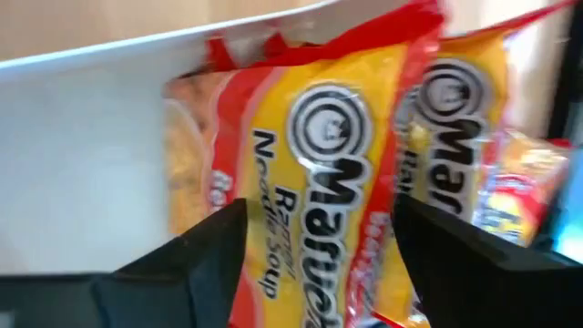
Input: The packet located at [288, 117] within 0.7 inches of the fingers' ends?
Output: nope
